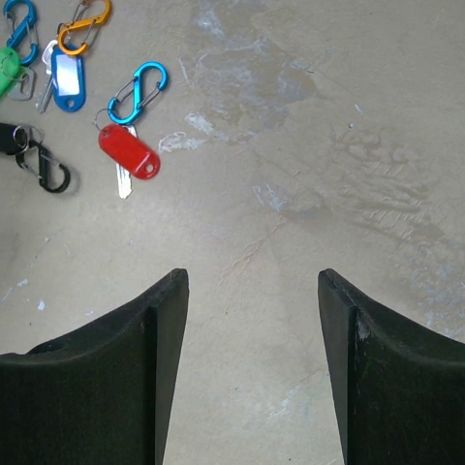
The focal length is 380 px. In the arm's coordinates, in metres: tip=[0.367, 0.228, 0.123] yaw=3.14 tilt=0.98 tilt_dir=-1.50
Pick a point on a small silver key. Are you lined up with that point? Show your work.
Small silver key: pixel (125, 184)
Going straight down, the gripper lands at: (271, 273)
Error right in the picture ≈ -0.103 m
Error up in the picture ≈ 0.064 m
Picture right, in the arm's axes = (cos(yaw), sin(yaw)) = (cos(3.14), sin(3.14)) = (-1.000, 0.002)
Picture up, in the arm's axes = (-sin(yaw), cos(yaw)) = (-0.002, -1.000)
Move = error right · picture right + error up · picture up = -0.103 · (-1.000, 0.002) + 0.064 · (-0.002, -1.000) = (0.103, -0.064) m
Goal = tip + move = (0.367, 0.228) + (0.103, -0.064) = (0.470, 0.164) m
Length of the move = √(0.103² + (-0.064)²) = 0.121 m
Lined up (within 0.02 m)? 0.121 ≥ 0.02, so no
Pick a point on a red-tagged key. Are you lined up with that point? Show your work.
Red-tagged key: pixel (131, 154)
Going straight down, the gripper lands at: (271, 273)
Error right in the picture ≈ -0.096 m
Error up in the picture ≈ 0.084 m
Picture right, in the arm's axes = (cos(yaw), sin(yaw)) = (cos(3.14), sin(3.14)) = (-1.000, 0.002)
Picture up, in the arm's axes = (-sin(yaw), cos(yaw)) = (-0.002, -1.000)
Move = error right · picture right + error up · picture up = -0.096 · (-1.000, 0.002) + 0.084 · (-0.002, -1.000) = (0.096, -0.084) m
Goal = tip + move = (0.367, 0.228) + (0.096, -0.084) = (0.463, 0.144) m
Length of the move = √(0.096² + (-0.084)²) = 0.128 m
Lined up (within 0.02 m)? 0.128 ≥ 0.02, so no
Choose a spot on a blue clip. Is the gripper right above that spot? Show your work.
Blue clip: pixel (139, 104)
Going straight down, the gripper lands at: (271, 273)
Error right in the picture ≈ -0.089 m
Error up in the picture ≈ 0.118 m
Picture right, in the arm's axes = (cos(yaw), sin(yaw)) = (cos(3.14), sin(3.14)) = (-1.000, 0.002)
Picture up, in the arm's axes = (-sin(yaw), cos(yaw)) = (-0.002, -1.000)
Move = error right · picture right + error up · picture up = -0.089 · (-1.000, 0.002) + 0.118 · (-0.002, -1.000) = (0.089, -0.118) m
Goal = tip + move = (0.367, 0.228) + (0.089, -0.118) = (0.456, 0.110) m
Length of the move = √(0.089² + (-0.118)²) = 0.148 m
Lined up (within 0.02 m)? 0.148 ≥ 0.02, so no
